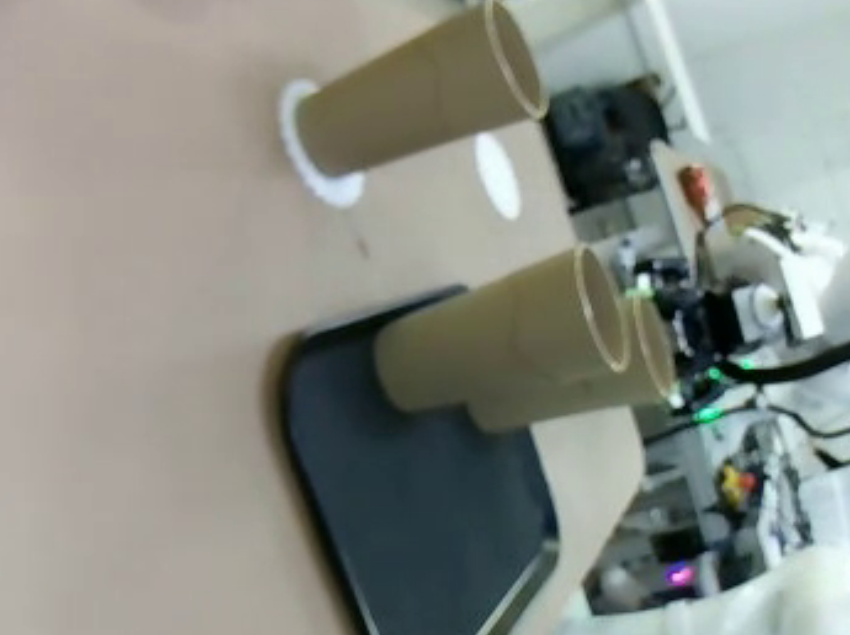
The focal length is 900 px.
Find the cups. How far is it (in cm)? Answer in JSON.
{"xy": [417, 84], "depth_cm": 55.0}
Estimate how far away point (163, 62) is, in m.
0.47
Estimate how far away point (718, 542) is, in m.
2.52
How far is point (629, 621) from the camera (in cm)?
110.3
